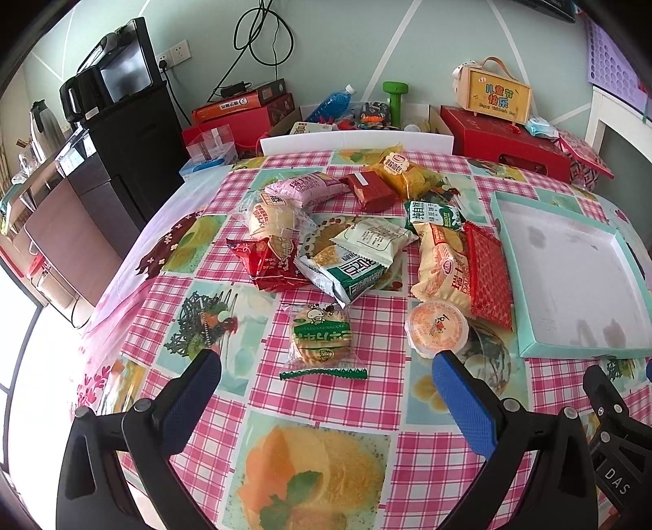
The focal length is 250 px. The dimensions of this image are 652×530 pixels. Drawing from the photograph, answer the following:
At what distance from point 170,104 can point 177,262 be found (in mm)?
614

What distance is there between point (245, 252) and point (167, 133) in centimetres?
64.9

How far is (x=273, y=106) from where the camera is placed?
54.0cm

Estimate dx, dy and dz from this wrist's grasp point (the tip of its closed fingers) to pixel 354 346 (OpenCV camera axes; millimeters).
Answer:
(26, 21, 77)

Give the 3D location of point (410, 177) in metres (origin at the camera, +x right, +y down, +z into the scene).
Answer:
(0.111, -0.133, 0.290)

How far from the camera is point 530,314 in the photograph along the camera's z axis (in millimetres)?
189

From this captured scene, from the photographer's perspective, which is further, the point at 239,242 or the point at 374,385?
the point at 239,242

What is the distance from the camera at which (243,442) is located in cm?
16.4

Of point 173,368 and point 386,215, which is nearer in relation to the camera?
point 173,368

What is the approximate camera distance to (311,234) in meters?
0.30

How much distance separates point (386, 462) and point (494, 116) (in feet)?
2.68

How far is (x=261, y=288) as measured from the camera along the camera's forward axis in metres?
0.21

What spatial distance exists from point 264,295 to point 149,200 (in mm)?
574

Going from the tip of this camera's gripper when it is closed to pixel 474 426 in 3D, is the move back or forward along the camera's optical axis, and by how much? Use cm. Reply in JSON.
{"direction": "back", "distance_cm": 6.7}

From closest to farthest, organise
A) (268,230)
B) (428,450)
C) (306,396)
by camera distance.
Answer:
1. (428,450)
2. (306,396)
3. (268,230)

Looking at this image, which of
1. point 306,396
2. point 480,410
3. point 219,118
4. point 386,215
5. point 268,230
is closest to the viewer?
point 480,410

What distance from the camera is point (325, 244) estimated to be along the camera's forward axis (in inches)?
11.19

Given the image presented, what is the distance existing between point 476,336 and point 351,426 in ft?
0.44

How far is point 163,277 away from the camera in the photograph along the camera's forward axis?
294mm

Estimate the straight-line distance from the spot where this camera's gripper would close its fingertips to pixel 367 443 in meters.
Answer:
0.09

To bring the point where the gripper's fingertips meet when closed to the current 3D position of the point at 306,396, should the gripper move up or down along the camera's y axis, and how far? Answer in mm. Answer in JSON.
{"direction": "down", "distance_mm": 57}

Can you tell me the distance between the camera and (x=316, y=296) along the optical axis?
24.3 centimetres

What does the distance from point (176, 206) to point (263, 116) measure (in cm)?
32.6

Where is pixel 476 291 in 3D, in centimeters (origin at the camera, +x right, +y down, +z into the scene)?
(13.3, 1.0, 19.2)

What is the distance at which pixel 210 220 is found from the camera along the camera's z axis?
1.155 feet

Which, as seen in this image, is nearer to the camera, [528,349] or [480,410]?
[480,410]

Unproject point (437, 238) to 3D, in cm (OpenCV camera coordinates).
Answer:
(10.8, -4.0, 22.1)
